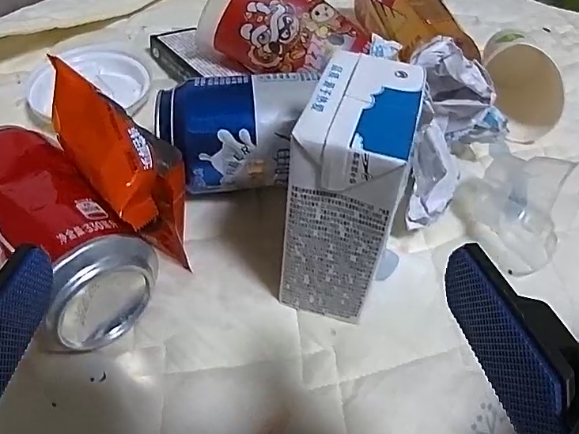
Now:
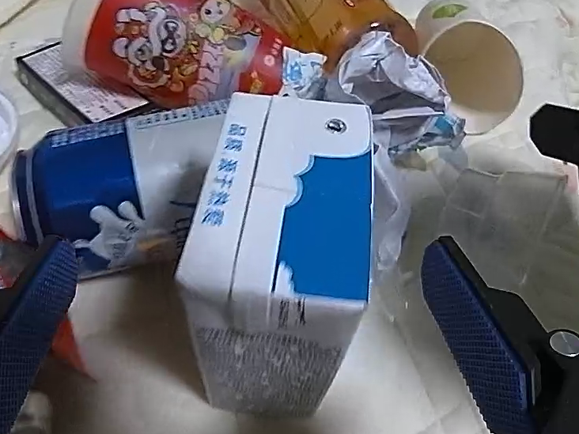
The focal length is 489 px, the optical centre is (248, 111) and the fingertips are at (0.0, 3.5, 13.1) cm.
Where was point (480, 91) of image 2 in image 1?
[529, 108]
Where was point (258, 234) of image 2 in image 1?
[345, 119]
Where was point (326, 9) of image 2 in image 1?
[409, 26]
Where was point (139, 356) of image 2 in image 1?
[230, 259]
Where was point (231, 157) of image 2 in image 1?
[331, 81]
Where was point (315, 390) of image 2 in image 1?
[365, 271]
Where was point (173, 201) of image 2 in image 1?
[278, 134]
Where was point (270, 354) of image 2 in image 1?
[340, 222]
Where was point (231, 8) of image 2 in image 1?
[335, 13]
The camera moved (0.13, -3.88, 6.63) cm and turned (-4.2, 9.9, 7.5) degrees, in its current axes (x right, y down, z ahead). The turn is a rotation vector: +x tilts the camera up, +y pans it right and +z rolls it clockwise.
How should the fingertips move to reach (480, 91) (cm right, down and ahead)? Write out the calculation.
Match in image 1: (529, 108)
Lens distortion: too large to triangulate
Depth by eye ≈ 28.4 cm
Right of the camera ≈ 14.6 cm
Down from the camera ≈ -1.3 cm
From the fingertips = (right, down, depth) - fingertips = (14.6, -1.3, 28.4) - (0.0, 3.5, 13.1) = (14.6, -4.8, 15.3) cm
Would closing now pinch that exact spot? no
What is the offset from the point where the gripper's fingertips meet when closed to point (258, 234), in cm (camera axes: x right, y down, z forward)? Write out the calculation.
Match in image 1: (345, 119)
Lens distortion: small
Without the rotation = (345, 119) rotated by (4.2, -9.9, -7.5) degrees = (257, 76)
Parallax in y = 76 - 234 = -158 px
Pixels from centre = 76 - 111 = -35 px
Depth = (focal length × move down - pixels from centre × move ahead) / parallax = (489 × (-3.88) - (-35) × 6.63) / (-158) = (-1897.32 - (-232.05)) / (-158) = -1665.27 / (-158) = 10.5 cm
Right of the camera = (x - centre x) × depth / focal length = (258 - 248) × 10.5 / 489 = 0.2 cm
Down from the camera = (y - centre y) × depth / focal length = (234 - 111) × 10.5 / 489 = 2.6 cm
From the fingertips = (right, down, depth) - fingertips = (0.2, 2.6, 10.5) - (0.0, 3.5, 13.1) = (0.2, -0.9, -2.6) cm
Would closing now pinch that exact spot? maybe
